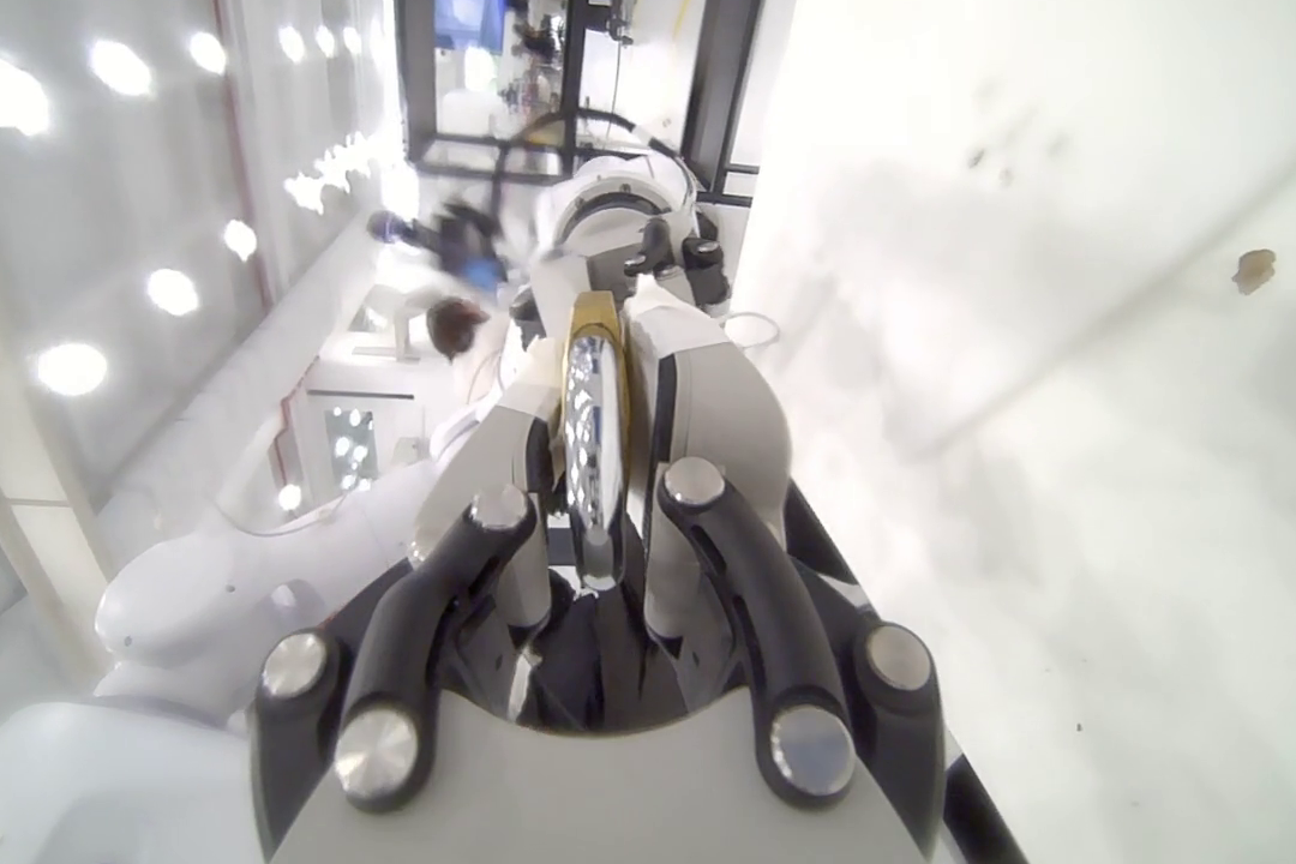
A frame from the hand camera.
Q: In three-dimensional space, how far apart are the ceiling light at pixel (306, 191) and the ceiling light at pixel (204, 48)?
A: Around 1379 millimetres
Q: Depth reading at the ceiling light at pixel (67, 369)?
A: Around 3048 millimetres
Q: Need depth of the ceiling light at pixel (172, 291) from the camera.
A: Around 3831 millimetres
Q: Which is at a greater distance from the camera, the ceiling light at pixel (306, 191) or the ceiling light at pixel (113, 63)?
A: The ceiling light at pixel (306, 191)
